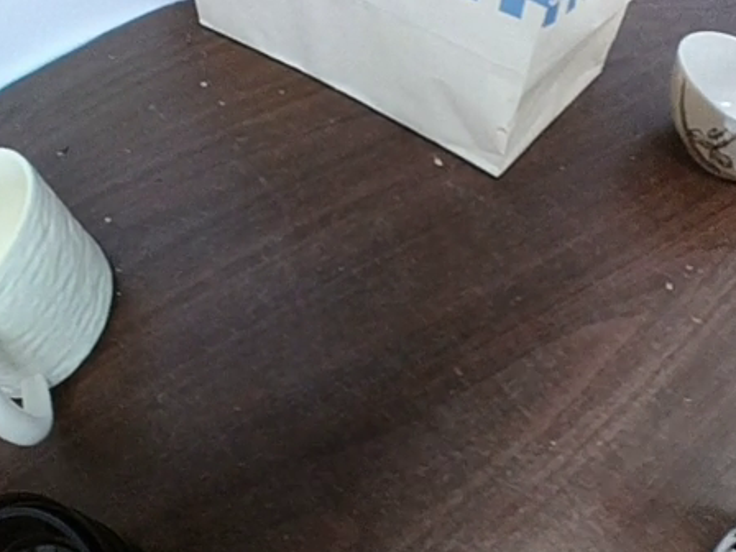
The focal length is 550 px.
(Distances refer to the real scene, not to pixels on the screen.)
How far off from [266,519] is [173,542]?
1.77 inches

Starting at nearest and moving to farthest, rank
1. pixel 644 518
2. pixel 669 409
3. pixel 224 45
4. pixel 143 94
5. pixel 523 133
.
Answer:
pixel 644 518 → pixel 669 409 → pixel 523 133 → pixel 143 94 → pixel 224 45

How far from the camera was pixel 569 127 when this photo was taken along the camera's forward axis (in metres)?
0.339

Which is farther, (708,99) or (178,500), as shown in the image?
(708,99)

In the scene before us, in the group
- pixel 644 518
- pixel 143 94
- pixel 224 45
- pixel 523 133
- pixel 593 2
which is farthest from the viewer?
pixel 224 45

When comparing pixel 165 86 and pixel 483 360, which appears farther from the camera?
pixel 165 86

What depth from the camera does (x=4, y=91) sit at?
39.0 cm

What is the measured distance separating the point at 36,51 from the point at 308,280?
36.3 cm

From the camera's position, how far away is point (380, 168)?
0.320 meters

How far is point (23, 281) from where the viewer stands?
0.207 metres

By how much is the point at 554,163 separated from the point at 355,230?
0.430 feet

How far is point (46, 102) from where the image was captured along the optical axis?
374 millimetres

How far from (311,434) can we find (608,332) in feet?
0.511

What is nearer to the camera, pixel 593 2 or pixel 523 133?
pixel 593 2

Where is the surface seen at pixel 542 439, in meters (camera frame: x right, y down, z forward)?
(0.079, 0.074, 0.235)

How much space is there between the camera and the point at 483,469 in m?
0.229

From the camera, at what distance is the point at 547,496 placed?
22.0 cm

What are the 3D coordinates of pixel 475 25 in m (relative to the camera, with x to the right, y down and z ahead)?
(0.049, -0.123, 0.248)

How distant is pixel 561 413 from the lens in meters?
0.240

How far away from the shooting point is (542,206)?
0.305 meters

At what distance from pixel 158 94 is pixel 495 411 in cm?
31.0

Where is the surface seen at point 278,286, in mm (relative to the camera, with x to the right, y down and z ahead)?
(-46, 5, 281)

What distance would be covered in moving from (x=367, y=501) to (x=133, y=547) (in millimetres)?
101
